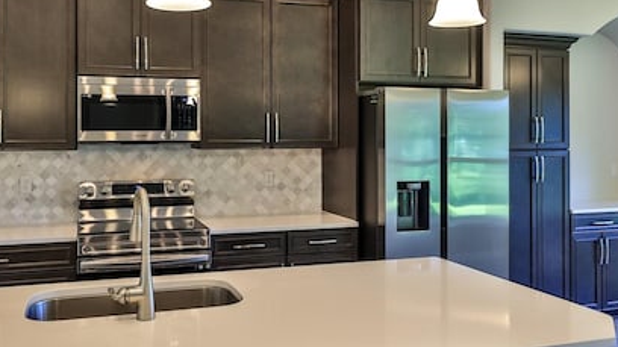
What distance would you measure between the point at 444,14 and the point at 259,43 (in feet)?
6.03

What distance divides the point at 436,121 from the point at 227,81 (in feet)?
4.52

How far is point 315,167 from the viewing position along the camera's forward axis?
15.0ft

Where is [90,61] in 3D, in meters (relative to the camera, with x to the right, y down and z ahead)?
(-1.32, -0.68, 3.55)

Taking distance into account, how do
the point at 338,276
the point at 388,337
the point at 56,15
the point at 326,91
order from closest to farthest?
the point at 388,337 → the point at 338,276 → the point at 56,15 → the point at 326,91

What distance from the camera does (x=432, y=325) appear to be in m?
1.84

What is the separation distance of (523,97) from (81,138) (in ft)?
10.6

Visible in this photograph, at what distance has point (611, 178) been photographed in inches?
223

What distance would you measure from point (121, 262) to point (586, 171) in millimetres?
4162

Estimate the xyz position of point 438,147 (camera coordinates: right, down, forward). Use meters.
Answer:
(0.82, -0.17, 3.91)

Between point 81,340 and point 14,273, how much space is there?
1.99 metres

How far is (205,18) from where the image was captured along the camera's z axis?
3.85 meters

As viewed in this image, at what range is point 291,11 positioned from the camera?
13.4 ft

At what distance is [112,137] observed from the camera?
12.0 ft

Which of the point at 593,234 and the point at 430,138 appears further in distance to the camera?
the point at 593,234

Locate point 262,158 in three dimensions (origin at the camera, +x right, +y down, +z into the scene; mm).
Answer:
(-339, -112, 4404)

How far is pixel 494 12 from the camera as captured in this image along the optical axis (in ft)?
13.9

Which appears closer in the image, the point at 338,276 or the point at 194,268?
the point at 338,276

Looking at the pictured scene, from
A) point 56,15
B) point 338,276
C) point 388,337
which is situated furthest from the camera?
point 56,15

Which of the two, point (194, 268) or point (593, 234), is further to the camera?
point (593, 234)

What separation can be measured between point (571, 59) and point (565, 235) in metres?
1.66

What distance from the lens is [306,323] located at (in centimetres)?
183

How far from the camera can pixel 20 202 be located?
3.84 metres
